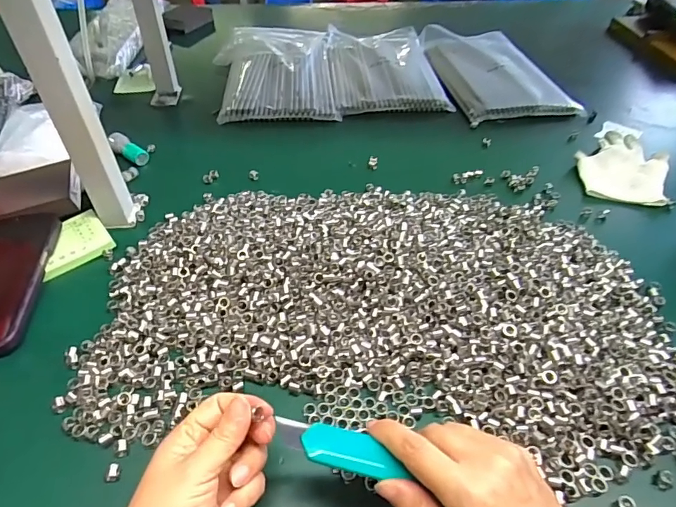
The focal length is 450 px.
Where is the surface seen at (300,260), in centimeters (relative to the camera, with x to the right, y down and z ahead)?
(-3.6, 0.7, 43.4)

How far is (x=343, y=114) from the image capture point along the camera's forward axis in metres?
0.70

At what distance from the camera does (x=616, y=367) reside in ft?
1.20

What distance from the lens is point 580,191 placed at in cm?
57.2

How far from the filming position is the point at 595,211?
54.3 cm

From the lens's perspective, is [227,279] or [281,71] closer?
[227,279]

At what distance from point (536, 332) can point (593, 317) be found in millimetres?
63

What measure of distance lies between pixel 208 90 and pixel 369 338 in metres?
0.57

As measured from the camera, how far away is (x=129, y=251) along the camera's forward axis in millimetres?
476

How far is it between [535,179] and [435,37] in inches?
18.33

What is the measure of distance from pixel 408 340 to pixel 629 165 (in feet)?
1.41

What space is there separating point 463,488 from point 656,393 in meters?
0.23

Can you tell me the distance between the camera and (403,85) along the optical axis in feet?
2.43

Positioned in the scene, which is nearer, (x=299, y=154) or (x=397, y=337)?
(x=397, y=337)

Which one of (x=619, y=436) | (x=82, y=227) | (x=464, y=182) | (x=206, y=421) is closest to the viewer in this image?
(x=206, y=421)

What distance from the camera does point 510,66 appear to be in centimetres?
79.9

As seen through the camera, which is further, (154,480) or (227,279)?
(227,279)

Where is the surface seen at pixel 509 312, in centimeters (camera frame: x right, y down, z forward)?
(15.4, 5.3, 40.6)

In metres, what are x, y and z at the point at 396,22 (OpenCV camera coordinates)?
(0.131, -0.515, 1.007)

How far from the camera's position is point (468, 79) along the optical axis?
2.539 feet

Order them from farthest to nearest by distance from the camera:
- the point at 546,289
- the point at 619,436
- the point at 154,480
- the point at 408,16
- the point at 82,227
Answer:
1. the point at 408,16
2. the point at 82,227
3. the point at 546,289
4. the point at 619,436
5. the point at 154,480

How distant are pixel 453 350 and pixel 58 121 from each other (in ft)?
1.35

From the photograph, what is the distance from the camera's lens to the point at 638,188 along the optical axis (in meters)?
0.56
